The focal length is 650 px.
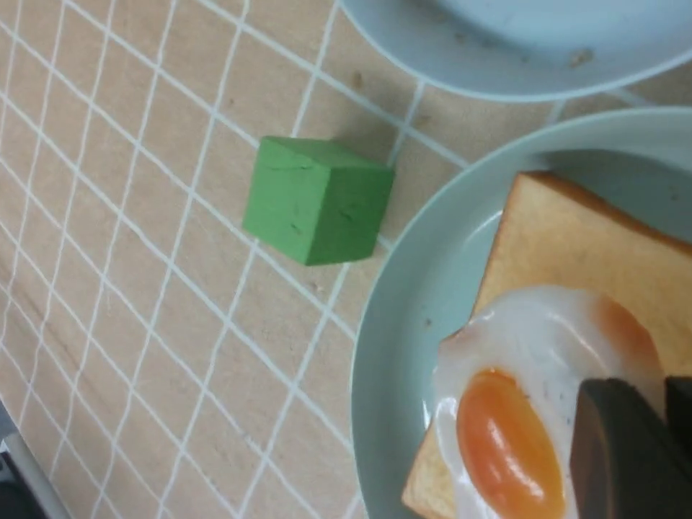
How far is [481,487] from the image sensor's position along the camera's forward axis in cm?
15.5

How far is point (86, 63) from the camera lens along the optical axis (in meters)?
0.36

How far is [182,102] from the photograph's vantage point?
0.31m

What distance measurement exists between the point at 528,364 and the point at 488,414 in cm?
2.0

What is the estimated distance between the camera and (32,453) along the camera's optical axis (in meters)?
0.45

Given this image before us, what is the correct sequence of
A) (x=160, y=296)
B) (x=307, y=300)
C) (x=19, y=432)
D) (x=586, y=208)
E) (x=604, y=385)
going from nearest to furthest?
(x=604, y=385), (x=586, y=208), (x=307, y=300), (x=160, y=296), (x=19, y=432)

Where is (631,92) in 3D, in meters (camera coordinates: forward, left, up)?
(0.178, -0.078, 0.046)

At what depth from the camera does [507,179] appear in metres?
0.19

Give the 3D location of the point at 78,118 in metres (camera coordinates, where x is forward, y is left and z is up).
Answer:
(0.374, 0.148, 0.078)

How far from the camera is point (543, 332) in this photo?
13.2 centimetres

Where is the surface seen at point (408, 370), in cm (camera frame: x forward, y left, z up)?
(22.8, -2.2, -3.9)

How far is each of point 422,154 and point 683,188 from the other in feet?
0.28

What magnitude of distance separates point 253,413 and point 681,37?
8.75 inches

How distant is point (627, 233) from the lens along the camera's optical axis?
0.16 meters

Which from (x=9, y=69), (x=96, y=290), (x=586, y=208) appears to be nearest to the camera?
(x=586, y=208)

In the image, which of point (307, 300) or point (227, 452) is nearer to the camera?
point (307, 300)

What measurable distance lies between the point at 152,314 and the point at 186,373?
0.04 m

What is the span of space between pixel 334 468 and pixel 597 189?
15.3 centimetres

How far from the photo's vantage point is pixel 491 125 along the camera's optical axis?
206 mm

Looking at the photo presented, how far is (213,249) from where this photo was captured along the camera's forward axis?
0.998 feet

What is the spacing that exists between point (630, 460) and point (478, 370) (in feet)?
0.25

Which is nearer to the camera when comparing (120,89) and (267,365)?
(267,365)

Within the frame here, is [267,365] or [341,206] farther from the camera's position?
[267,365]
